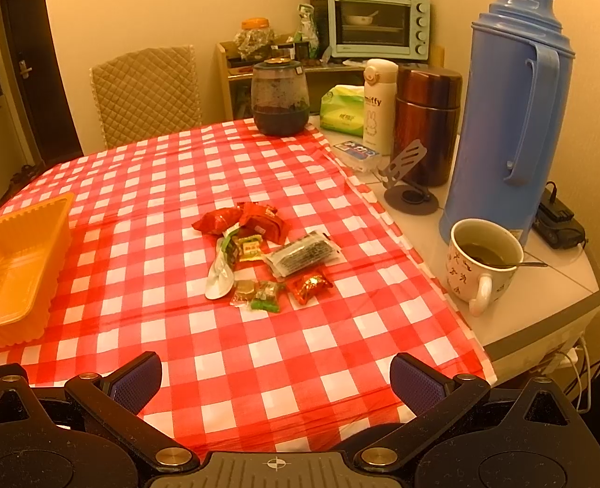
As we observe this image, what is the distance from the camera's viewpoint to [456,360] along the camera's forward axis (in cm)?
31.0

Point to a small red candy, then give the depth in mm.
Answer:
[312,286], 378 mm

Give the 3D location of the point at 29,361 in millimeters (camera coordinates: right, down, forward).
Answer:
(-315, 132, 301)

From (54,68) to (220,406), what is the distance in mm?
3469

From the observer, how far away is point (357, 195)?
0.54 metres

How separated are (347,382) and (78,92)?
5.559ft

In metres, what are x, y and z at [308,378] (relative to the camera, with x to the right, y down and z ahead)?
(0.009, 0.122, 0.303)

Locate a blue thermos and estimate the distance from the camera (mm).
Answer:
(506,124), 314 mm

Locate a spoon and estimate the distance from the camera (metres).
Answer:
[528, 264], 0.413 metres

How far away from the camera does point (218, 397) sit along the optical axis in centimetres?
28.8

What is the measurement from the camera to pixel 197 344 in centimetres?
33.4

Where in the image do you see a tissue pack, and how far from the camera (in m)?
(340, 108), 0.750 m

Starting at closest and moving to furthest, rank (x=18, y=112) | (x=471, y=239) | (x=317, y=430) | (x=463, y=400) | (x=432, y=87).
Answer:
(x=463, y=400), (x=317, y=430), (x=471, y=239), (x=432, y=87), (x=18, y=112)

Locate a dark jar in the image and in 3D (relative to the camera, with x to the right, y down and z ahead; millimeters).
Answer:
(279, 96), at (-39, -312, 694)

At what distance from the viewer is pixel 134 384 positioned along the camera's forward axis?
98mm

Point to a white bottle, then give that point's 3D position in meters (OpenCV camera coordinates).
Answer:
(378, 105), at (0.149, -0.260, 0.610)

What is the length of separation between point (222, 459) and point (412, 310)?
1.115 feet

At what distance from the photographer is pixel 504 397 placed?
76 millimetres

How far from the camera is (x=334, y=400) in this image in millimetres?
285

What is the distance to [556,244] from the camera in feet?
1.42

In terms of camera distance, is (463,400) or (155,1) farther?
(155,1)

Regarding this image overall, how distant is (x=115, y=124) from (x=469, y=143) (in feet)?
4.37

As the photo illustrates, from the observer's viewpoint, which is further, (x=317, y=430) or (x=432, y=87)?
(x=432, y=87)
